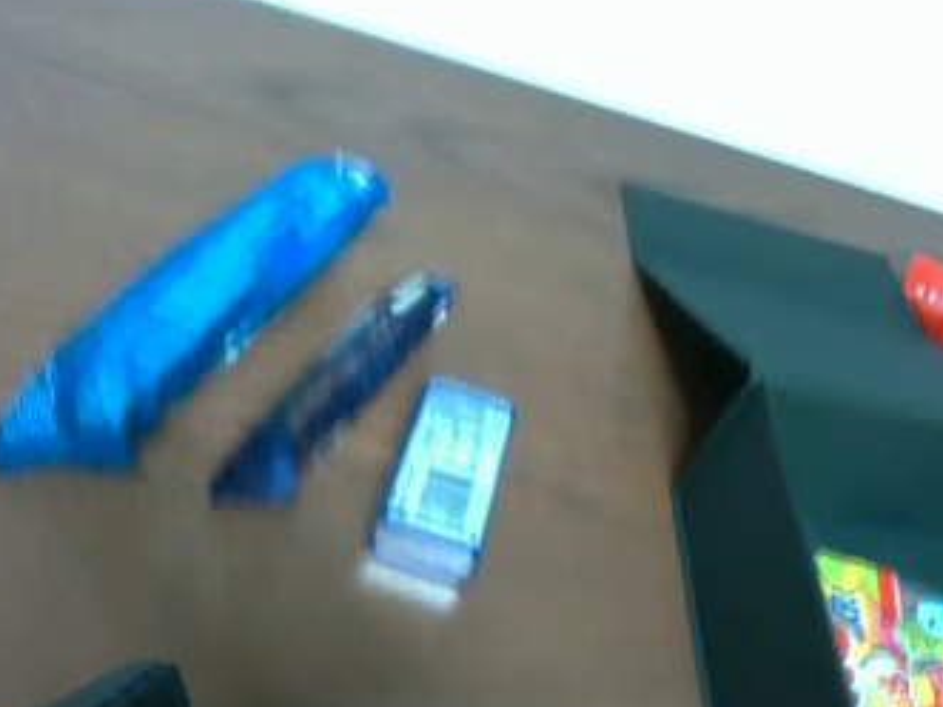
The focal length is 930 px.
Set the gripper width for the blue packet at (178, 326): how wide is it (inches)? Answer: 1.8 inches
Find the depth of the blue packet at (178, 326). (in inches) Answer: 13.0 inches
